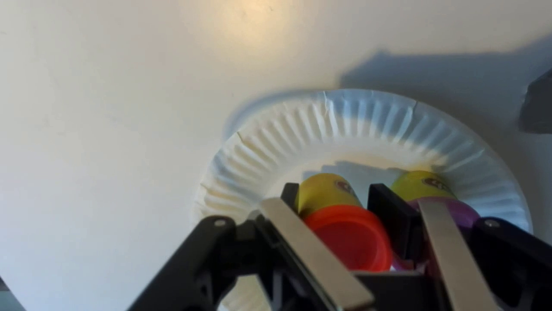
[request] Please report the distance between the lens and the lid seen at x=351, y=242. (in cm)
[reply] 13.1 cm
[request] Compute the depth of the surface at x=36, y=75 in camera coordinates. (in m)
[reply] 0.232 m
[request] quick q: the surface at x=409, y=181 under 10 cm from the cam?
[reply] no
